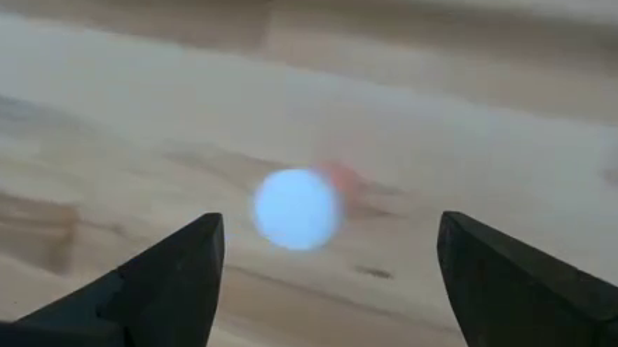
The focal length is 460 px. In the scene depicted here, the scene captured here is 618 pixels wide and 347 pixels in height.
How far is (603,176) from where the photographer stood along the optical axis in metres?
0.186

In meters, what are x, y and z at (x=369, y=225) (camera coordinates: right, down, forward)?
(0.027, 0.024, 0.211)

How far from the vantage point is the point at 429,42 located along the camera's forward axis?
0.200 m

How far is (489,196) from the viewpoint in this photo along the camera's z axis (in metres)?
0.197

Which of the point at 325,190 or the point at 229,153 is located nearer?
the point at 325,190

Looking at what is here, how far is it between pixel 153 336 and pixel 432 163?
160mm

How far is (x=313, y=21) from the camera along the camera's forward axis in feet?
0.697

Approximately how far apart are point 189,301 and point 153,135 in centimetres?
17.5

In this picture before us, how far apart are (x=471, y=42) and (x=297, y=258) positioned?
126 millimetres

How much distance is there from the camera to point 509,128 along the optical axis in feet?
0.635

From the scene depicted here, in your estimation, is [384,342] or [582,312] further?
[384,342]

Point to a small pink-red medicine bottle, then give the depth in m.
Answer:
(294, 209), 0.152 m

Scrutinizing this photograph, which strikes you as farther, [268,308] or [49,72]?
[49,72]

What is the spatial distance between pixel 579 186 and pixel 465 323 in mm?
124

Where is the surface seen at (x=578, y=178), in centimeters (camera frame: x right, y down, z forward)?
(11.0, 0.2, 18.8)

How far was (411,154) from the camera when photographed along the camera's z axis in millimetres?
204

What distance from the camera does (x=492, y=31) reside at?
193 mm

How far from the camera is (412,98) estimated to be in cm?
20.3
